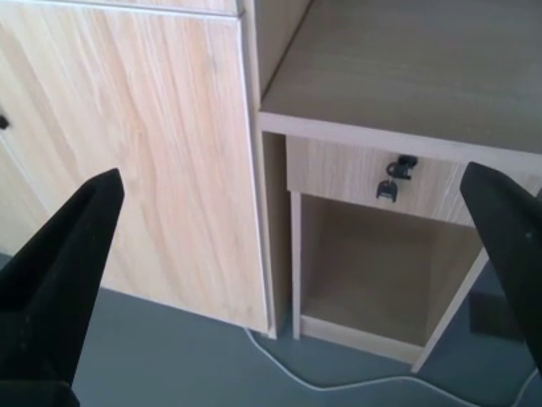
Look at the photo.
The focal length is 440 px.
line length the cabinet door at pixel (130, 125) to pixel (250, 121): 0.176 meters
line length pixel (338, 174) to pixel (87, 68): 0.340 meters
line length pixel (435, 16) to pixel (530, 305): 0.618 meters
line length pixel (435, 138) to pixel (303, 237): 0.329 meters
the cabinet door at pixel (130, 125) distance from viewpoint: 0.579 meters
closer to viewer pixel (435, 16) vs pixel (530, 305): pixel (530, 305)
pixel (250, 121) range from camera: 0.520 meters
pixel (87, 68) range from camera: 0.520 meters
